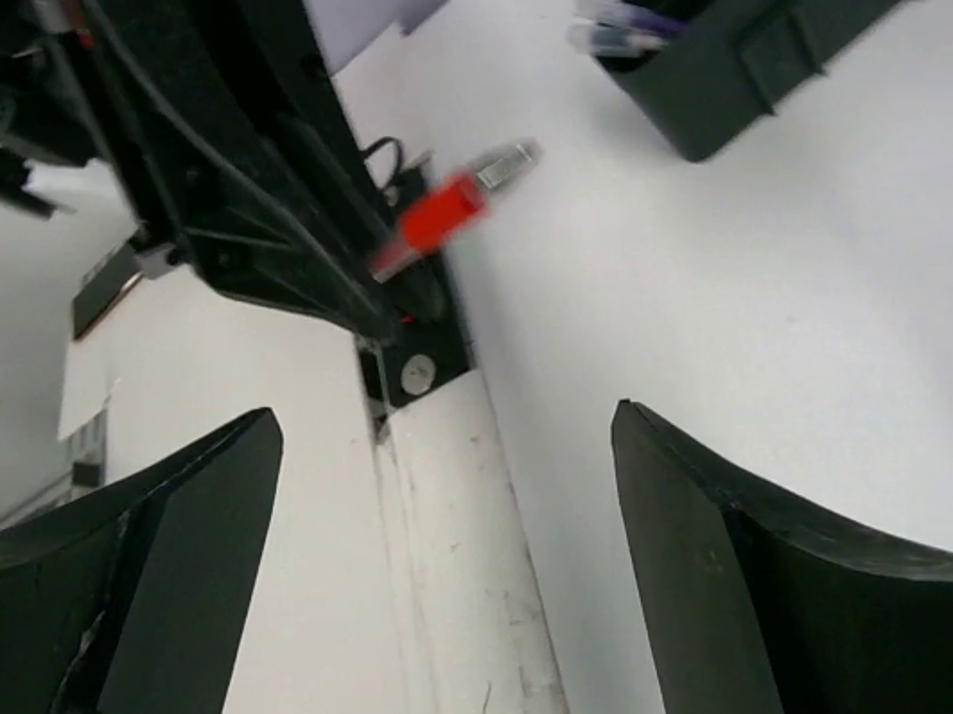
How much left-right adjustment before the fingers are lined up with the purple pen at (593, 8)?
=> right: 7 cm
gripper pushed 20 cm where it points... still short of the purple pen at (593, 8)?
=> yes
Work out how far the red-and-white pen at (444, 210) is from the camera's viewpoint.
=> 16 cm
